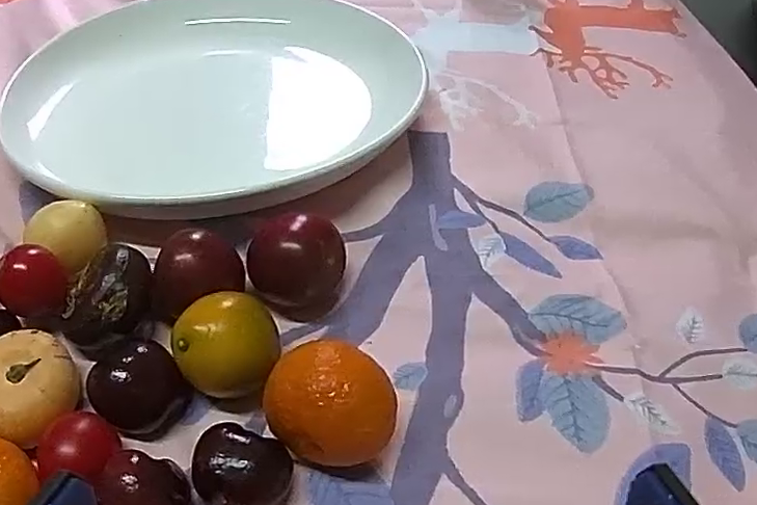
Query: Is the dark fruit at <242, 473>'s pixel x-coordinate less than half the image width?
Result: yes
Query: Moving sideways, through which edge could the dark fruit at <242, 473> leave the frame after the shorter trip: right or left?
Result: left
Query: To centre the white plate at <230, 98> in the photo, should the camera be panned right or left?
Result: left
